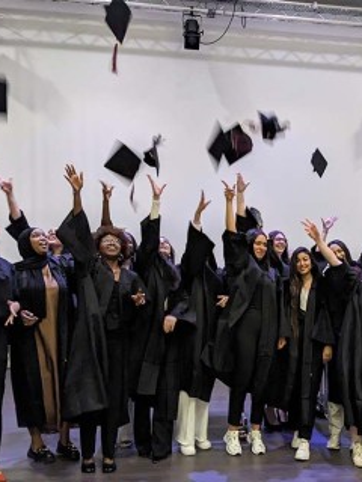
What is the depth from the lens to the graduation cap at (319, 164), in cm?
650.2
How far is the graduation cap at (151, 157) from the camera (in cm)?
492.2
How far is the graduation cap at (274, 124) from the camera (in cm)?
633.2
